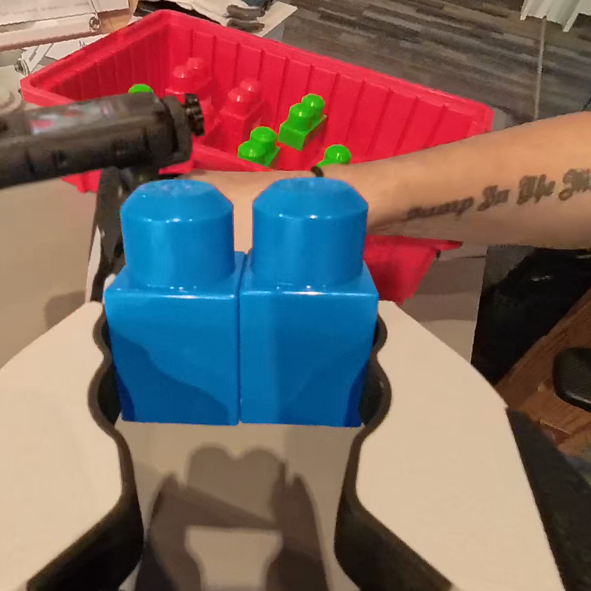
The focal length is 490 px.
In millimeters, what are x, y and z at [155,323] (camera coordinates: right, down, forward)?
(-33, 7, 111)

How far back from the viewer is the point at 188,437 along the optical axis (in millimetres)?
338

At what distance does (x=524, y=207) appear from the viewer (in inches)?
12.68

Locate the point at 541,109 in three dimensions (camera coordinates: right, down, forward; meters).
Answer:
(1.400, -1.055, 3.119)

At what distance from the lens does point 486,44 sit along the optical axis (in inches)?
148.77

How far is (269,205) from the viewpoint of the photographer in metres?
0.110

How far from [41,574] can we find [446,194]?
29.6cm

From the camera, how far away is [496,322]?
1383 millimetres

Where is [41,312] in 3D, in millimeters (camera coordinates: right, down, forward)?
(-215, 15, 390)

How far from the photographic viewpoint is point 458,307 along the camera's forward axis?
1.628ft

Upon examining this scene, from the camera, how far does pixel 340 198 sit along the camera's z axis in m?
0.110

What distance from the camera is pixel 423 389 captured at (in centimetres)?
9.6

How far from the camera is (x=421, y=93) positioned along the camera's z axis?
58.8 cm
